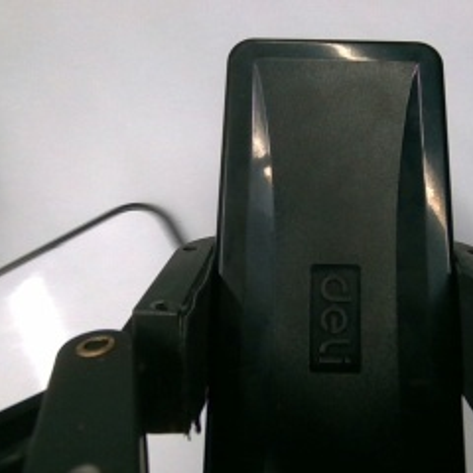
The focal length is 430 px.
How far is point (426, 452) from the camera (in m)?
0.070
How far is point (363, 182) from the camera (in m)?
0.082
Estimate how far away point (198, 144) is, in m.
0.215
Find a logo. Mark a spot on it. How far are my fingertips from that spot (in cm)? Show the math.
Where the fingertips would meet: at (317, 261), depth ≈ 11.2 cm
Logo: at (334, 278), depth ≈ 7.7 cm
Forward = object depth − fingertip depth = 7.7 − 11.2 = -3.5 cm
Right of the fingertips ≈ 0.0 cm
Down from the fingertips ≈ 0.1 cm
Straight-line distance = √(forward² + right² + down²) = √((-3.5)² + 0.0² + 0.1²) = 3.5 cm
